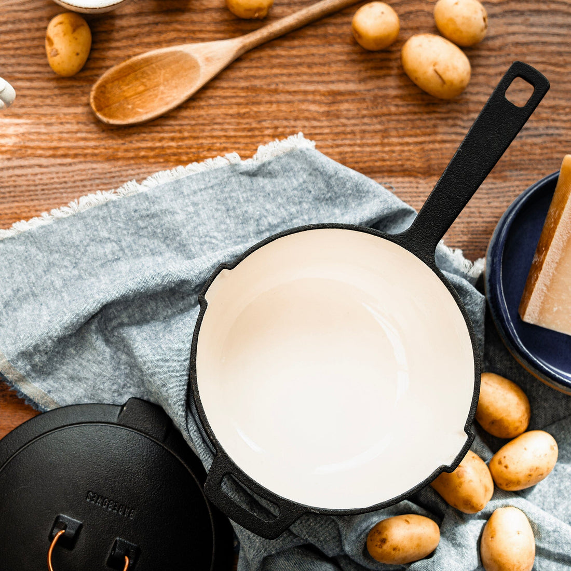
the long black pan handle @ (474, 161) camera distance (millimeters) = 556
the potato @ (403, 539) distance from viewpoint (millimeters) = 606
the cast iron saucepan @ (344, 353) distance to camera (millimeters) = 662
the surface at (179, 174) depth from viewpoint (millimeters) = 654
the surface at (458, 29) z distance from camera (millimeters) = 653
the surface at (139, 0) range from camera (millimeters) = 662
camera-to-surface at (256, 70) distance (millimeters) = 668
